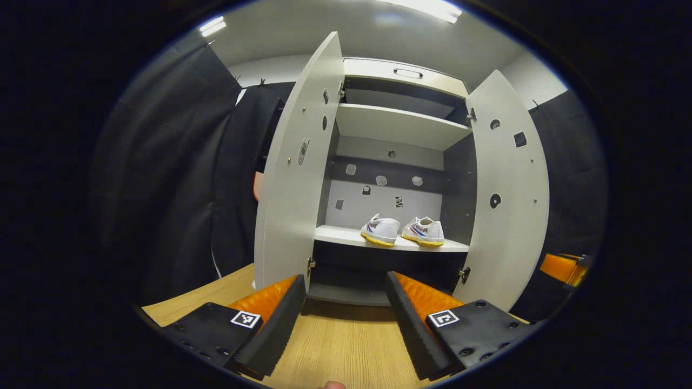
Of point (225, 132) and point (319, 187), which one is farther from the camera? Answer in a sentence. That's point (225, 132).
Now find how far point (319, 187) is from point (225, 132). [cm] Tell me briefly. Around 89.7 centimeters, point to point.
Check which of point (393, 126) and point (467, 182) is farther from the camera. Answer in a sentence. My answer is point (393, 126).
